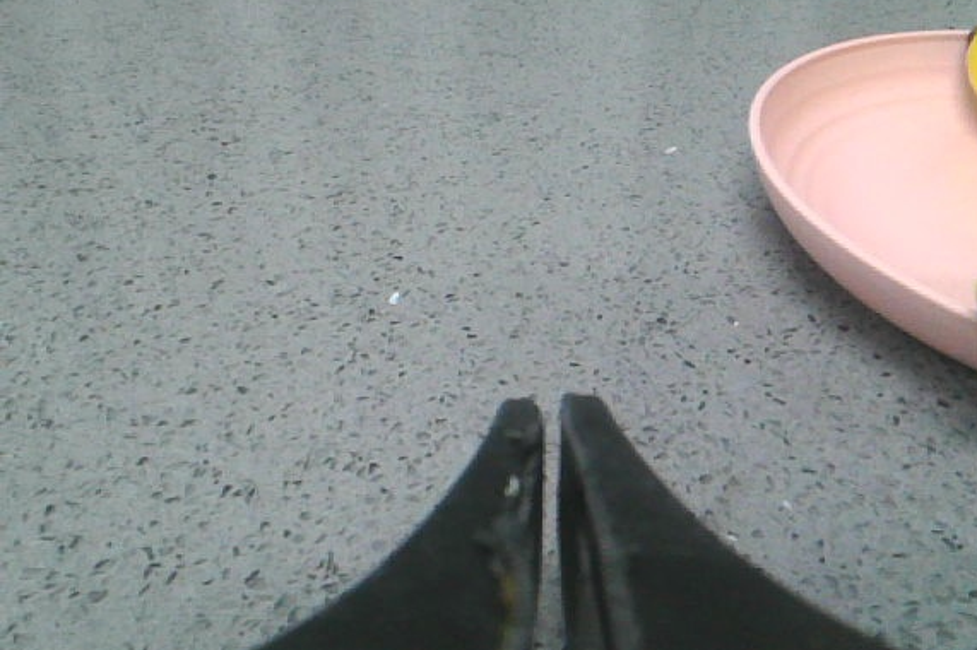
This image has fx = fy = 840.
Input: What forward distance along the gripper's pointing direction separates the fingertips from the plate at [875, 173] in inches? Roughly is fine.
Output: 7 inches.
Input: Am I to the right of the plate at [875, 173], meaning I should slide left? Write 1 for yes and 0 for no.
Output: 0
